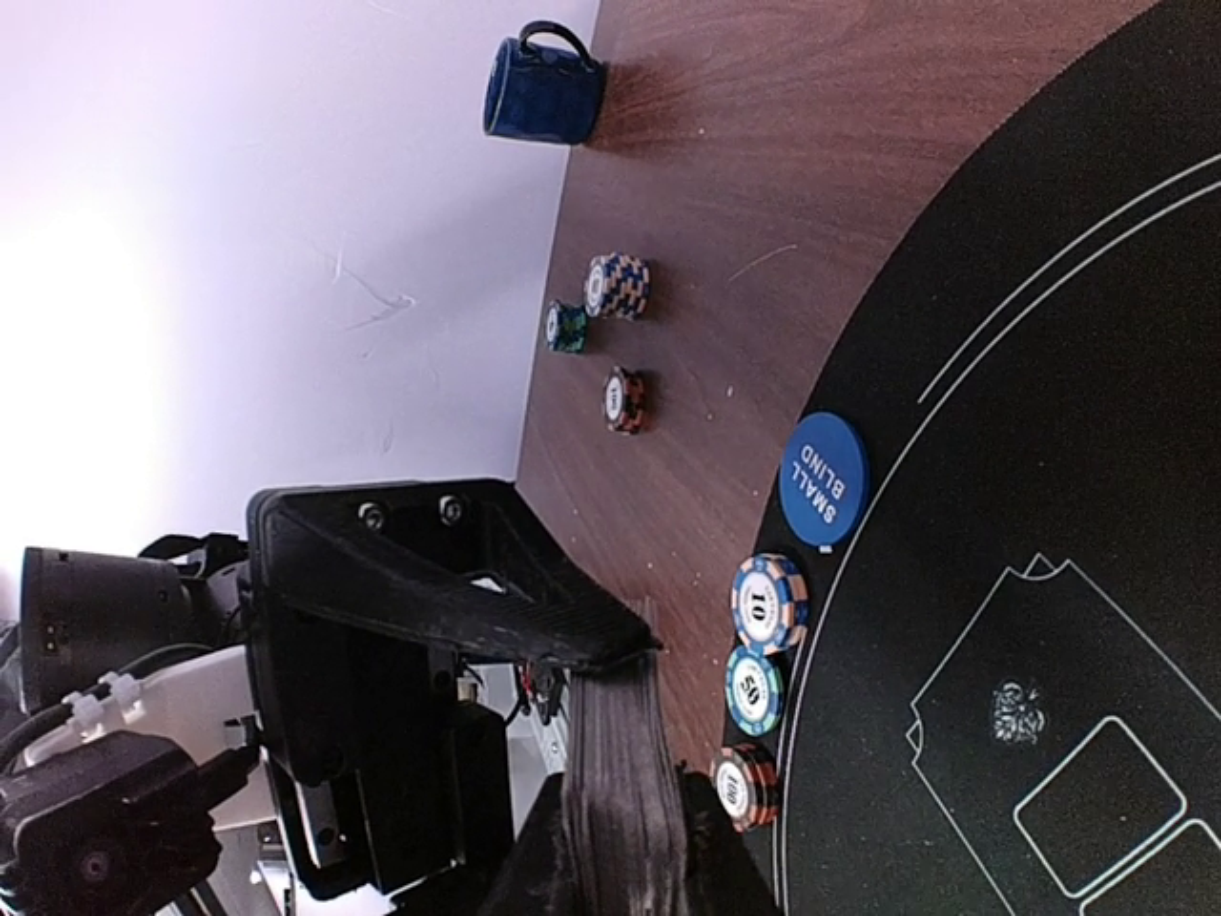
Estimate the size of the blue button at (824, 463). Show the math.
Actual size ≈ 4.8 cm
Edge pixels: (824, 413), (824, 544)
Size in pixels = 544 − 413 = 131 px
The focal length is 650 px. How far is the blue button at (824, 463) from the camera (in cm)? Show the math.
Distance = focal length × actual size / size in pixels = 650 × 4.8 / 131 = 23.8 cm
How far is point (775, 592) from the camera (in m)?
0.240
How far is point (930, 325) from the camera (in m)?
0.184
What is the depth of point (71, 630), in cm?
14.0
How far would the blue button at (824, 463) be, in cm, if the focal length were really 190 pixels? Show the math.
Distance = focal length × actual size / size in pixels = 190 × 4.8 / 131 = 7.0 cm
